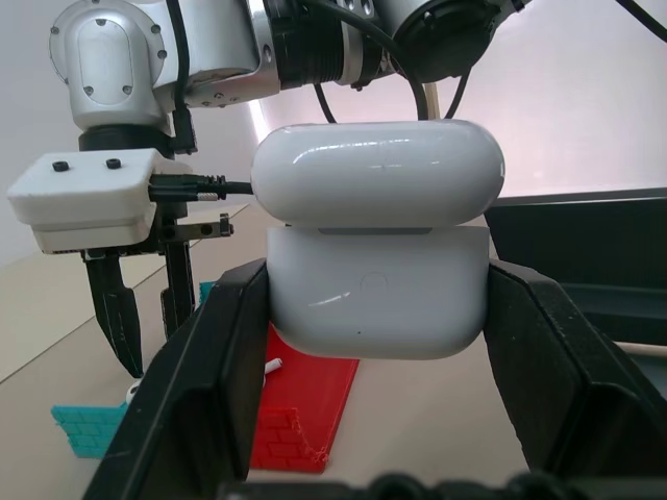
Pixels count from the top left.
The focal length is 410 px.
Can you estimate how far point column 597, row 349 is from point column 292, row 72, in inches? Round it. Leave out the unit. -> 9
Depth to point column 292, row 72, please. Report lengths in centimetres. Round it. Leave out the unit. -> 25
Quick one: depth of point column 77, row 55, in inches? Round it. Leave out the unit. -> 7
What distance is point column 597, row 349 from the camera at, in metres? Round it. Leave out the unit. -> 0.06
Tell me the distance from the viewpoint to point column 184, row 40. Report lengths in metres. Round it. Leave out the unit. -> 0.21
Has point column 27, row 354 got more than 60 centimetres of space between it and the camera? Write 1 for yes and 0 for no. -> 0
